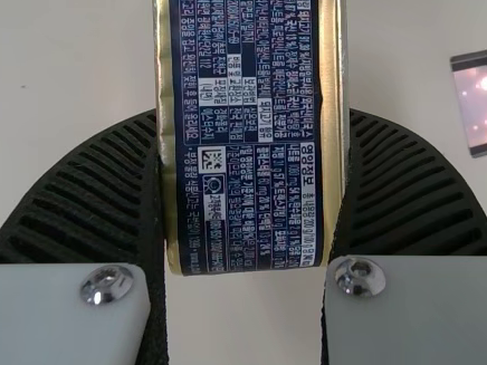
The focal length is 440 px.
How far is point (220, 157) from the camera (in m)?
0.103
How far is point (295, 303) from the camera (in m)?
0.222
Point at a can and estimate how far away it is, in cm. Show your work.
Position in the image: (251, 60)
Edges: (158, 111), (346, 104)
Apparent span = √((346 - 158)² + (111 - 104)²) = 188 px
True span ≈ 4.4 cm
Distance = focal length · true span / apparent span = 440 · 4.4 / 188 = 10.3 cm
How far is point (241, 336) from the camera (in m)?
0.214
